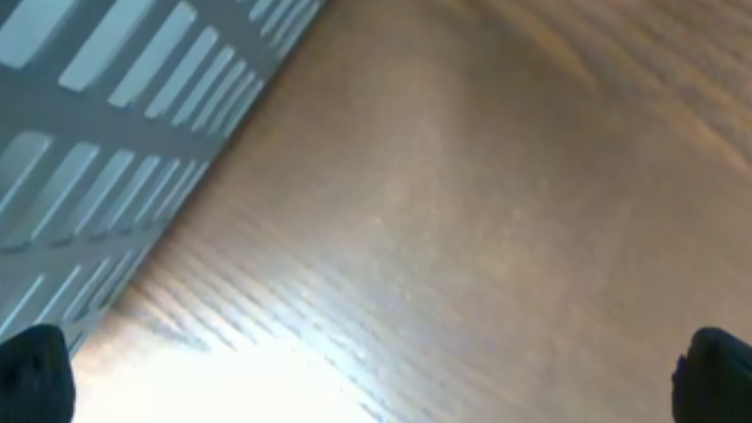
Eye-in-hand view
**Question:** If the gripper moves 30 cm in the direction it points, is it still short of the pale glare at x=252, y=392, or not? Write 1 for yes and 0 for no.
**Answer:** 0

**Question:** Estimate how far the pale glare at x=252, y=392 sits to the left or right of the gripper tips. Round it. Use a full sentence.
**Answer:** To line the gripper up with the pale glare at x=252, y=392, it needs to move 5 cm left.

